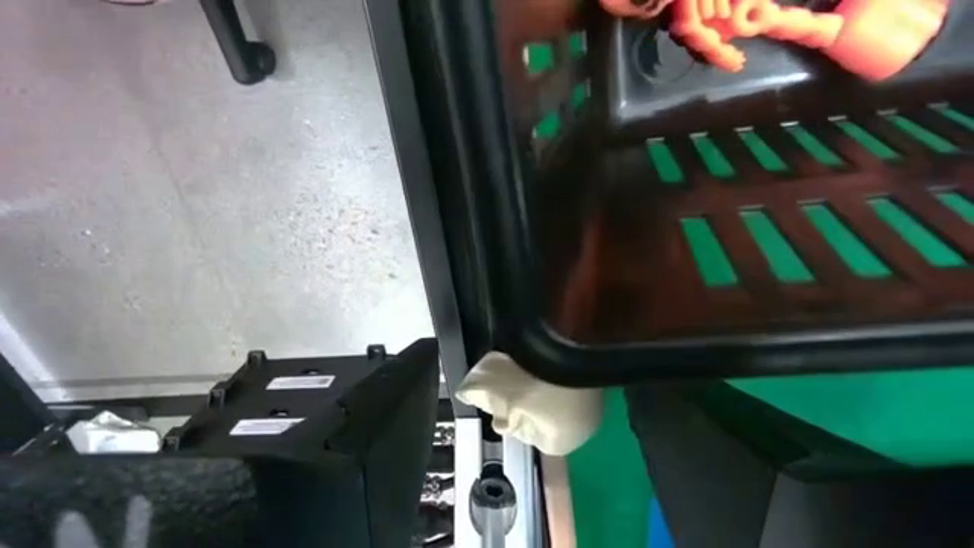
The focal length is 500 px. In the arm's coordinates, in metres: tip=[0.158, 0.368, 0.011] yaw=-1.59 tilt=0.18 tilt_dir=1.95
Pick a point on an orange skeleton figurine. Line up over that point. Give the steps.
Orange skeleton figurine: at (874, 32)
Going straight down, the gripper lands at: (539, 359)
Error right in the image ≈ 0.044 m
Error up in the image ≈ 0.065 m
Image right, in the arm's axes = (cos(yaw), sin(yaw)) = (cos(-1.59), sin(-1.59)) = (-0.019, -1.000)
Image up, in the arm's axes = (-sin(yaw), cos(yaw)) = (1.000, -0.019)
Move = error right · image right + error up · image up = 0.044 · (-0.019, -1.000) + 0.065 · (1.000, -0.019) = (0.064, -0.045) m
Target = tip + move = (0.158, 0.368) + (0.064, -0.045) = (0.222, 0.323) m
Distance to move = √(0.064² + (-0.045)²) = 0.078 m
Lined up before the move (within 0.02 m)? 0.078 ≥ 0.02, so no
